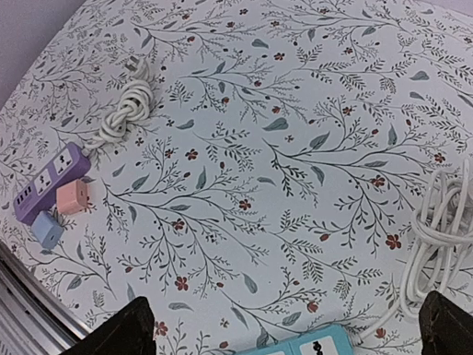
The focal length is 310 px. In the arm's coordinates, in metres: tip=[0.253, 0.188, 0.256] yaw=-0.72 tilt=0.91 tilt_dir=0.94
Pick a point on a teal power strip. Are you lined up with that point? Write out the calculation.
Teal power strip: pixel (319, 354)
Where the gripper would land if lowered vertically: (311, 307)
Gap right in the picture ≈ 0.007 m
Gap up in the picture ≈ -0.049 m
Picture right, in the arm's axes = (cos(yaw), sin(yaw)) = (cos(-0.72), sin(-0.72)) = (0.752, -0.659)
Picture up, in the arm's axes = (-sin(yaw), cos(yaw)) = (0.659, 0.752)
Move = gap right × picture right + gap up × picture up = 0.007 × (0.752, -0.659) + (-0.049) × (0.659, 0.752) = (-0.027, -0.041) m
Goal = tip + move = (0.253, 0.188) + (-0.027, -0.041) = (0.226, 0.147) m
Length of the move = √((-0.027)² + (-0.041)²) = 0.049 m
Lined up (within 0.02 m)? 0.049 ≥ 0.02, so no
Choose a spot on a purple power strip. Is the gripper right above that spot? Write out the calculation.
Purple power strip: pixel (70, 165)
Where the gripper would land if lowered vertically: (311, 307)
Gap right in the picture ≈ -0.342 m
Gap up in the picture ≈ 0.175 m
Picture right, in the arm's axes = (cos(yaw), sin(yaw)) = (cos(-0.72), sin(-0.72)) = (0.752, -0.659)
Picture up, in the arm's axes = (-sin(yaw), cos(yaw)) = (0.659, 0.752)
Move = gap right × picture right + gap up × picture up = -0.342 × (0.752, -0.659) + 0.175 × (0.659, 0.752) = (-0.142, 0.357) m
Goal = tip + move = (0.253, 0.188) + (-0.142, 0.357) = (0.111, 0.545) m
Length of the move = √((-0.142)² + 0.357²) = 0.384 m
Lined up (within 0.02 m)? 0.384 ≥ 0.02, so no
